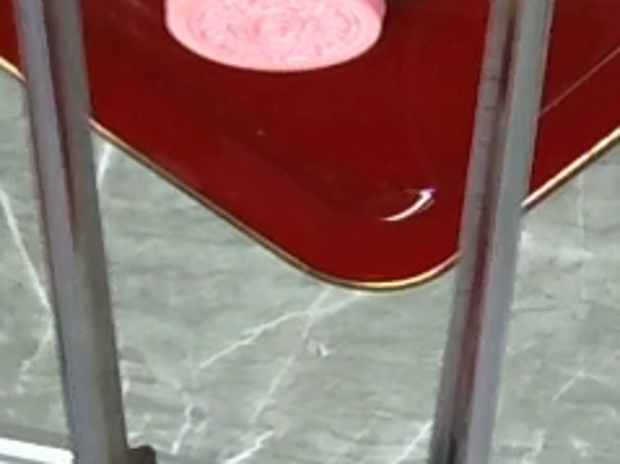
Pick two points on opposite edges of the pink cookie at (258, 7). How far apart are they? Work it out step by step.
True span ≈ 4.5 cm
Edges: (164, 7), (385, 7)
Apparent span = 385 - 164 = 221 px
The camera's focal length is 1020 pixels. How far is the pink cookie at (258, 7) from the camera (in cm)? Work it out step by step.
Distance = focal length * true span / apparent span = 1020 * 4.5 / 221 = 20.8 cm
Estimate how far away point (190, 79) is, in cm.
25.0
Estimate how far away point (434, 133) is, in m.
0.247
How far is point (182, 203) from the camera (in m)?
0.286
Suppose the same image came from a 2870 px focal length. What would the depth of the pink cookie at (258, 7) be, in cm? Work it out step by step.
Distance = focal length * true span / apparent span = 2870 * 4.5 / 221 = 58.4 cm
